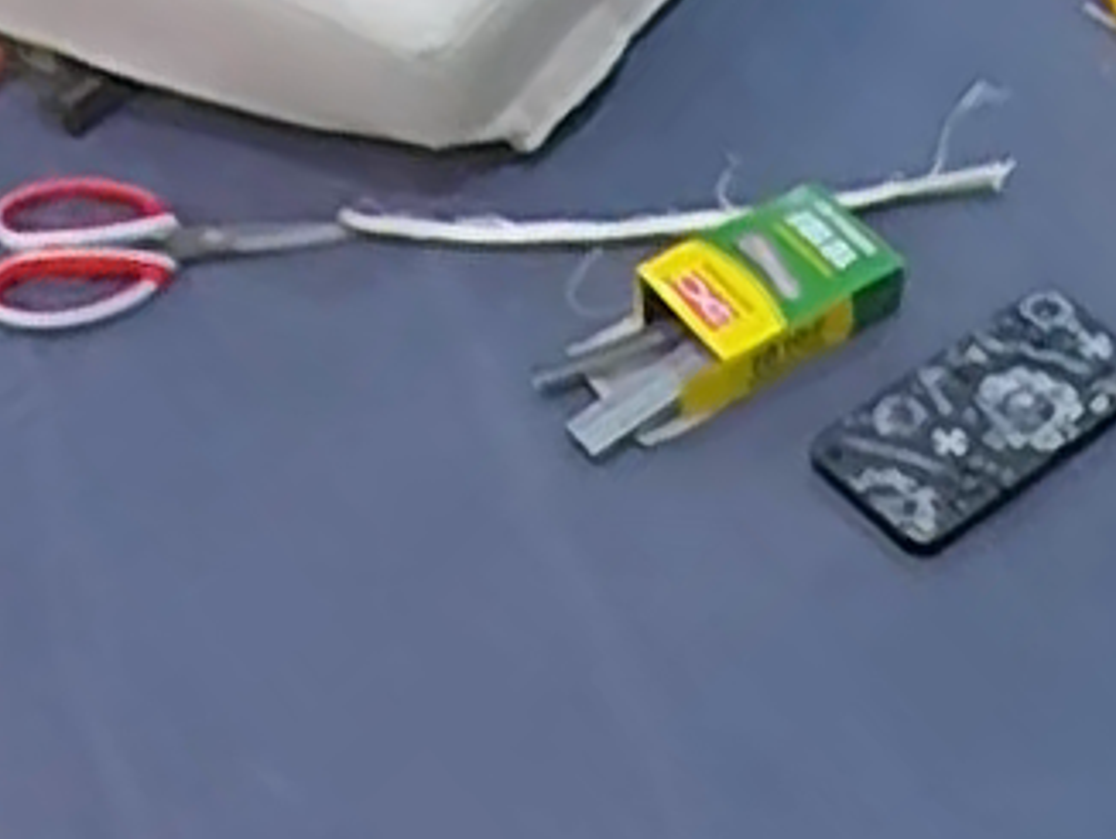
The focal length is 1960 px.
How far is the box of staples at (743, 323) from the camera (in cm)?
97.9
